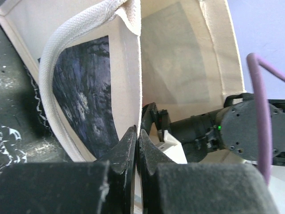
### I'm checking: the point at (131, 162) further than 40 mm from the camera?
yes

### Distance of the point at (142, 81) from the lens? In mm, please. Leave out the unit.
381

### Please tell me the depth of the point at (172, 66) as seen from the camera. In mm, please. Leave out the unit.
322

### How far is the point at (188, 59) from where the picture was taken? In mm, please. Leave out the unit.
296

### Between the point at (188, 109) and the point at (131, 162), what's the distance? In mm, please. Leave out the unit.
262

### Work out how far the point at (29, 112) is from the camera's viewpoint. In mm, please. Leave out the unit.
332

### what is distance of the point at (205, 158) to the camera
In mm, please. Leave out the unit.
262

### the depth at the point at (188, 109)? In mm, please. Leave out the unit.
323

